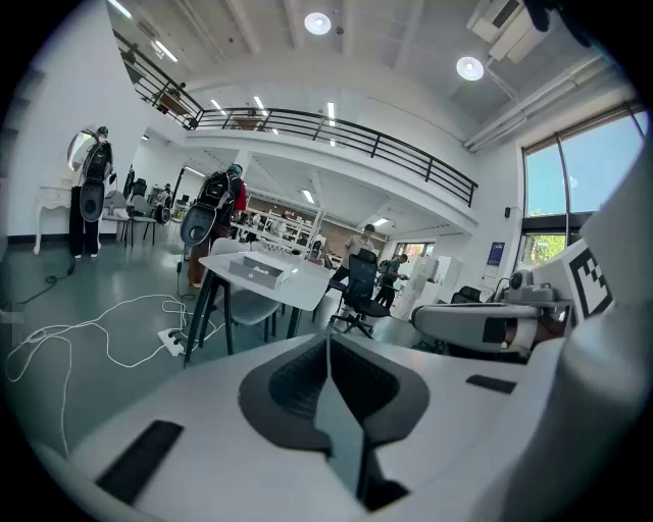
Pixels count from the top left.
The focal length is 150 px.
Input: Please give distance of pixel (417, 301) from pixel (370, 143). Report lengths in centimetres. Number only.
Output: 377.2
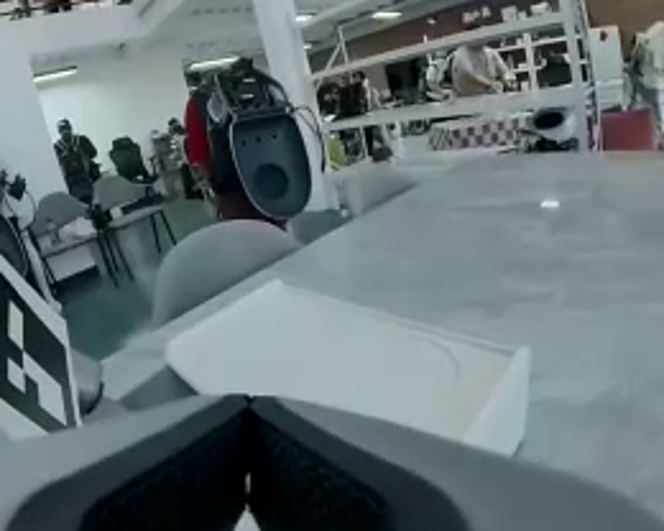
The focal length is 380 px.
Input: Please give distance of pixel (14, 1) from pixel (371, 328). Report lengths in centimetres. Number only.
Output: 524.1
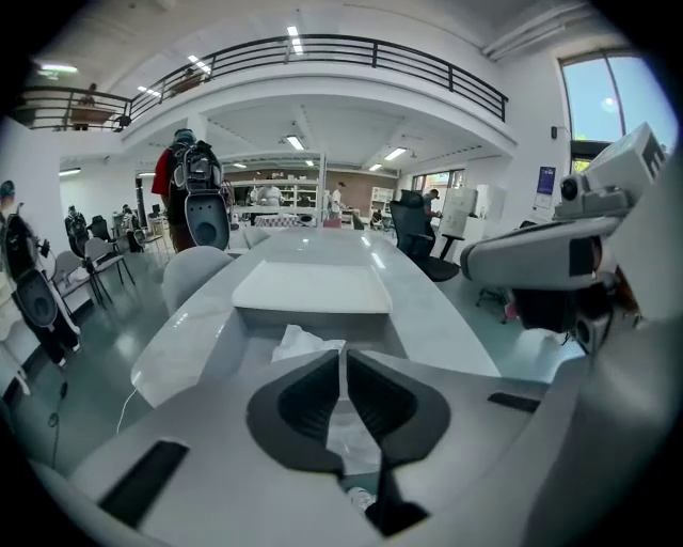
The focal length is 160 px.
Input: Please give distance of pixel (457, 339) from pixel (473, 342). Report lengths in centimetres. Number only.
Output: 3.8
